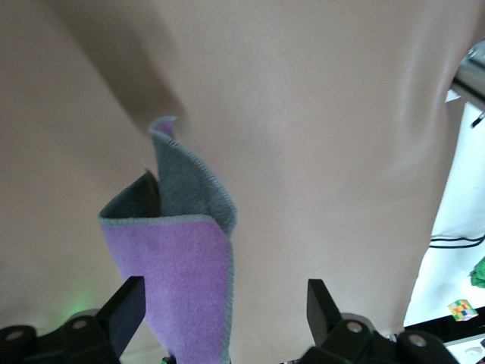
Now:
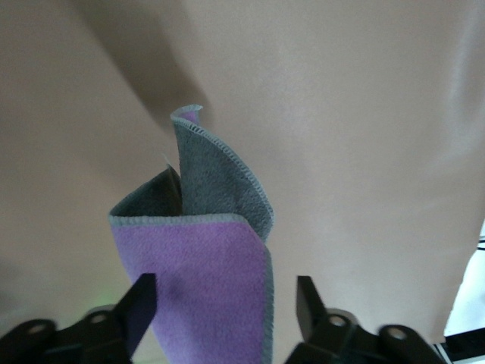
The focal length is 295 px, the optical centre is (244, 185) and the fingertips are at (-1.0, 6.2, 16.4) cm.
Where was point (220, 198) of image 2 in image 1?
[193, 201]
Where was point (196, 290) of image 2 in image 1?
[174, 275]
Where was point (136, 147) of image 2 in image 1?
[120, 151]
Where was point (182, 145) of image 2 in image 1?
[159, 155]
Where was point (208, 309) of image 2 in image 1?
[183, 290]
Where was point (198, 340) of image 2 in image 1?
[176, 315]
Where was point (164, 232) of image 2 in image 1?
[147, 230]
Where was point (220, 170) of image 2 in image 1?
[193, 178]
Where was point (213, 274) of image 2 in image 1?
[187, 262]
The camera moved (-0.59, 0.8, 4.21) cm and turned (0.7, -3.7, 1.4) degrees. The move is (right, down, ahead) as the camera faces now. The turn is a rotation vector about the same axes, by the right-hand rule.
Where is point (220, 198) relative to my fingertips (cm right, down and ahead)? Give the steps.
Same point in image 1: (193, 201)
Lens distortion: small
Without the rotation = (193, 201) rotated by (-0.7, 3.7, -1.4) degrees = (213, 205)
Disparity in x = 213 - 220 = -7 px, too small to triangulate
Depth by eye ≈ 16.0 cm
Right of the camera = (x - centre x) × depth / focal length = (220 - 244) × 16.0 / 295 = -1.3 cm
Down from the camera = (y - centre y) × depth / focal length = (198 - 185) × 16.0 / 295 = 0.7 cm
From the fingertips = (right, down, depth) - fingertips = (-1.3, 0.7, 16.0) - (-1.0, 6.2, 16.4) = (-0.3, -5.5, -0.4) cm
Between the fingers? no
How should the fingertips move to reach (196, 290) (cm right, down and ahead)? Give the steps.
Same point in image 1: (174, 275)
Lens distortion: small
Without the rotation = (174, 275) rotated by (-0.7, 3.7, -1.4) degrees = (196, 279)
Disparity in y = 279 - 290 = -11 px
Pixels from centre = 279 - 185 = 94 px
Depth = (focal length × move down - pixels from centre × move ahead) / disparity = (295 × 0.8 - 94 × 4.21) / (-11) = (236 - 395.74) / (-11) = -159.74 / (-11) = 14.5 cm
Right of the camera = (x - centre x) × depth / focal length = (196 - 244) × 14.5 / 295 = -2.4 cm
Down from the camera = (y - centre y) × depth / focal length = (290 - 185) × 14.5 / 295 = 5.2 cm
From the fingertips = (right, down, depth) - fingertips = (-2.4, 5.2, 14.5) - (-1.0, 6.2, 16.4) = (-1.4, -1.0, -1.9) cm
Between the fingers? maybe
